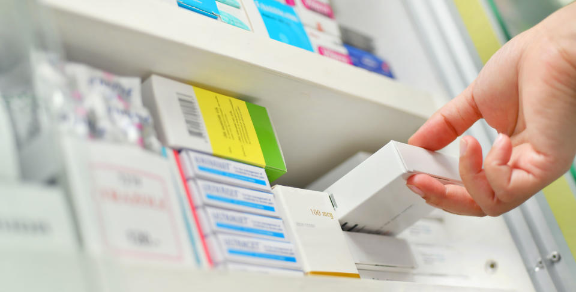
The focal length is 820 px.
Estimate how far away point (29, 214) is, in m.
0.33
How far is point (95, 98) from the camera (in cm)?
36.8
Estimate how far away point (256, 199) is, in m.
0.42
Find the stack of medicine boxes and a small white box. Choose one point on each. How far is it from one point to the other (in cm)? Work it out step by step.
Stack of medicine boxes: at (225, 179), depth ≈ 41.4 cm
Small white box: at (389, 189), depth ≈ 45.2 cm
Offset across the image ≈ 8.8 cm
Depth offset = 45.2 - 41.4 = 3.8 cm
Total distance = √(offset across the image² + depth offset²) = √(8.8² + 3.8²) = 9.6 cm
